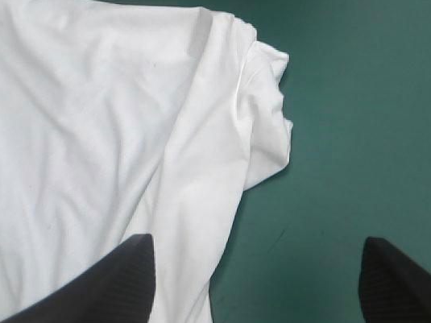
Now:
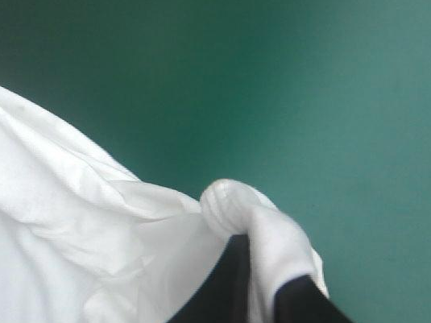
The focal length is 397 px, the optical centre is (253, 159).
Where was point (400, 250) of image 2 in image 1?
[341, 122]
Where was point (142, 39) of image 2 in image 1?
out of view
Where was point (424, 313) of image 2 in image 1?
[357, 164]
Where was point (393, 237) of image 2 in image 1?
[335, 113]
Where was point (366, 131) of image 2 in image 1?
[315, 37]
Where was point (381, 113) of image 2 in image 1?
[327, 22]
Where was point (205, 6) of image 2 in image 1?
out of view
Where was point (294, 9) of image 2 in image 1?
out of view
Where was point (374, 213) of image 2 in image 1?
[321, 97]
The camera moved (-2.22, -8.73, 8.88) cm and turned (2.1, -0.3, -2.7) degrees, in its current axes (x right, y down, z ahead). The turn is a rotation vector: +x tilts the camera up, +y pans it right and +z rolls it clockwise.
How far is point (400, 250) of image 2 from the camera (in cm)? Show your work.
In image 1: (341, 122)
Lens distortion: small
With the camera's turn undone = (341, 122) rotated by (-2.1, 0.3, 2.7) degrees = (344, 141)
Parallax in y = 141 - 250 = -109 px
Pixels from centre = 141 - 159 = -18 px
Depth = (focal length * move down - pixels from centre * move ahead) / parallax = (397 * (-8.73) - (-18) * 8.88) / (-109) = (-3465.81 - (-159.84)) / (-109) = -3305.97 / (-109) = 30.3 cm
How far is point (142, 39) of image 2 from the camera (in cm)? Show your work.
In image 1: out of view, so can't triangulate
Depth ~ 39.6 cm
